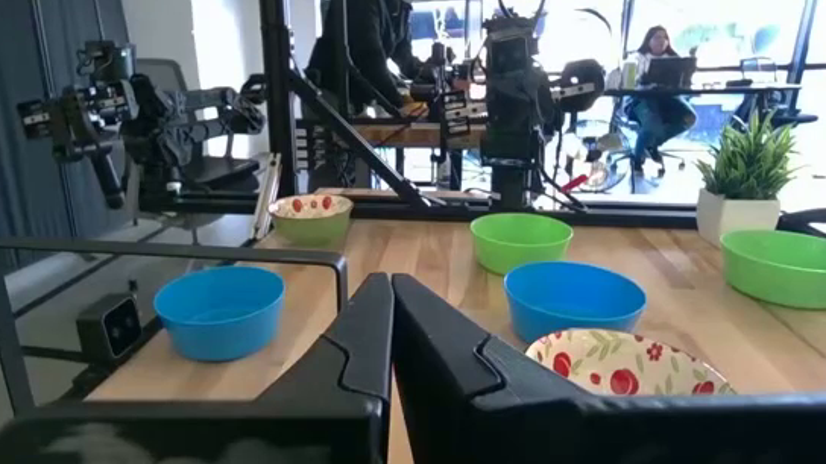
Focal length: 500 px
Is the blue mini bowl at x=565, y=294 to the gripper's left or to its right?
Right.

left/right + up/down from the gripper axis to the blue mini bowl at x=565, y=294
Right 19.9cm, then down 18.9cm.

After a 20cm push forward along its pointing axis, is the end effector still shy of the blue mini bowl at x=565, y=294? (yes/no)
Yes.

